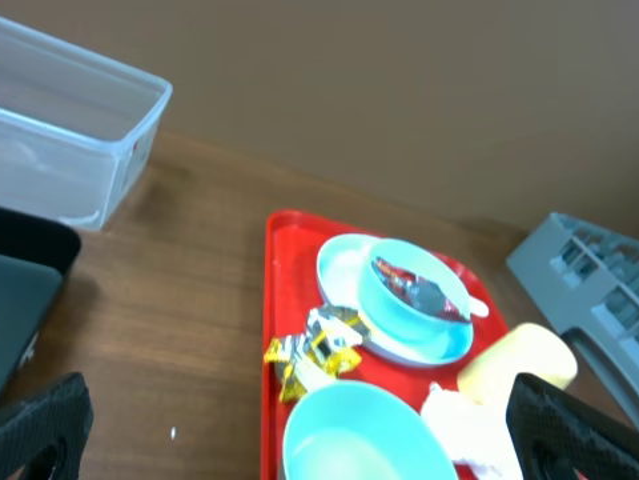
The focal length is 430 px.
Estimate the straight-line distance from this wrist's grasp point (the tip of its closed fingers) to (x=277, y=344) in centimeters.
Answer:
23.8

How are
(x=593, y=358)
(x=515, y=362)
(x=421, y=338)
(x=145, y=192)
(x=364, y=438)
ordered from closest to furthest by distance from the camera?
(x=364, y=438)
(x=515, y=362)
(x=421, y=338)
(x=145, y=192)
(x=593, y=358)

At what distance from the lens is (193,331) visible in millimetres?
347

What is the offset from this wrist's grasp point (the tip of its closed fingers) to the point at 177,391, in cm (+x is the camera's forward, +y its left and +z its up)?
(20.6, 9.6, -7.3)

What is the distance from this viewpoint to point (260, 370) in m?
0.345

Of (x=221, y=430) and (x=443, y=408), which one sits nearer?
(x=221, y=430)

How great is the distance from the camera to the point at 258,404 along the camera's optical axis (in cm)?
32.0

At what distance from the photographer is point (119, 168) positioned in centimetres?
35.2

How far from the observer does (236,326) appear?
1.214 ft

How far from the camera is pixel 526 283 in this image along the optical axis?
66.0 cm

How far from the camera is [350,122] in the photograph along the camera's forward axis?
617 mm

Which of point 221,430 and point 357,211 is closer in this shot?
point 221,430

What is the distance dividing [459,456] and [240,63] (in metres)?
0.495

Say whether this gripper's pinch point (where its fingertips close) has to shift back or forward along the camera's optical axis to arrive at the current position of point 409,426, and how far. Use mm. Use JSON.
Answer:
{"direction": "forward", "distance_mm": 210}

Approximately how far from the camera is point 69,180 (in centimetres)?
34.6

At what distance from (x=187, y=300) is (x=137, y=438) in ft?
0.414

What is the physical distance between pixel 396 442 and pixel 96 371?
8.47 inches

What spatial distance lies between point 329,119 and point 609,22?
38.1 centimetres

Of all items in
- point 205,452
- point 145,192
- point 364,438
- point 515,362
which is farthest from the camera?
point 145,192

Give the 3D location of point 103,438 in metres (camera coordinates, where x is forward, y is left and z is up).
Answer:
(0.257, 0.132, -0.121)

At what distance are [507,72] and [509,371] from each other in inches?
16.44

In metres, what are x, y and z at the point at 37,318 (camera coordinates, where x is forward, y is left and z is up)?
(0.295, 0.199, -0.055)

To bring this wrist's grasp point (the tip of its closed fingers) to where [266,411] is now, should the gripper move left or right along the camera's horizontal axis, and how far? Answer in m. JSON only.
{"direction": "left", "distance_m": 0.032}

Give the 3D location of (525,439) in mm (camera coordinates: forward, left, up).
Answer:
(90, -42, -41)

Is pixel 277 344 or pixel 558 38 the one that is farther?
pixel 558 38

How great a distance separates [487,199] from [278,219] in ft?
1.301

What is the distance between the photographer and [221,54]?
542 millimetres
